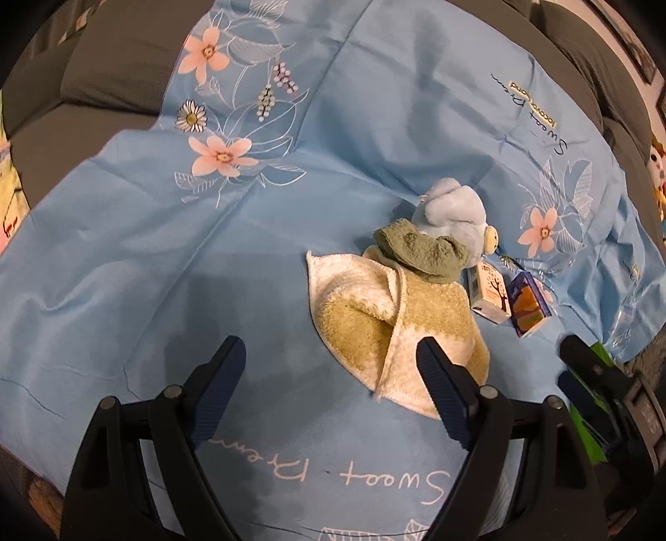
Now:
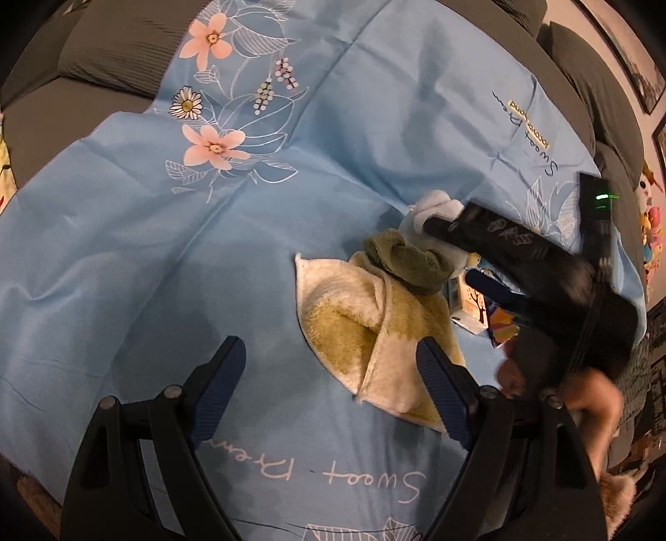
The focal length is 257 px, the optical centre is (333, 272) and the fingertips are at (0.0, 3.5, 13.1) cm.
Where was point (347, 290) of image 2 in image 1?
[360, 283]
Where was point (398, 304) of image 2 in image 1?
[414, 294]
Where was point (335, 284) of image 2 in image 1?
[347, 279]
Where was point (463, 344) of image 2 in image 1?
[485, 334]
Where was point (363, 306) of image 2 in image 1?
[377, 299]
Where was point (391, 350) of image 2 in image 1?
[408, 342]
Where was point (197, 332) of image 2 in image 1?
[209, 334]
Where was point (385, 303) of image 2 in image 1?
[400, 294]
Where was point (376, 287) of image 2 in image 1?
[389, 279]
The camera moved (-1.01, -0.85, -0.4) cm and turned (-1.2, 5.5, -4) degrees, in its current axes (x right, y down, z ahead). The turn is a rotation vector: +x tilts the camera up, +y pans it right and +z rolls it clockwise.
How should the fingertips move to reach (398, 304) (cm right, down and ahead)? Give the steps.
Same point in image 1: (414, 294)
Lens distortion: small
With the camera's turn undone = (414, 294) rotated by (1.2, -5.5, 4) degrees = (386, 293)
Parallax in x = 386 - 398 = -12 px
Pixels from centre = 386 - 333 = 53 px
Depth = (focal length * move right - pixels from centre * move ahead) / parallax = (257 * (-1.01) - 53 * (-0.4)) / (-12) = (-259.57 - (-21.2)) / (-12) = -238.37 / (-12) = 19.9 cm
Right of the camera ~ 5.2 cm
Down from the camera ~ 2.5 cm
From the fingertips = (right, down, depth) - fingertips = (5.2, 2.5, 19.9) - (0.0, 3.5, 13.1) = (5.2, -1.0, 6.8) cm
Would the fingertips close on that exact spot? no
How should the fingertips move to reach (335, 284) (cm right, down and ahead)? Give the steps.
Same point in image 1: (347, 279)
Lens distortion: small
With the camera's turn undone = (347, 279) rotated by (1.2, -5.5, 4) degrees = (322, 274)
Parallax in x = 322 - 335 = -13 px
Pixels from centre = 322 - 333 = -11 px
Depth = (focal length * move right - pixels from centre * move ahead) / parallax = (257 * (-1.01) - (-11) * (-0.4)) / (-13) = (-259.57 - 4.4) / (-13) = -263.97 / (-13) = 20.3 cm
Right of the camera = (x - centre x) * depth / focal length = (335 - 333) * 20.3 / 257 = 0.2 cm
Down from the camera = (y - centre y) * depth / focal length = (284 - 272) * 20.3 / 257 = 0.9 cm
From the fingertips = (right, down, depth) - fingertips = (0.2, 0.9, 20.3) - (0.0, 3.5, 13.1) = (0.2, -2.6, 7.2) cm
Would the fingertips close on that exact spot? no
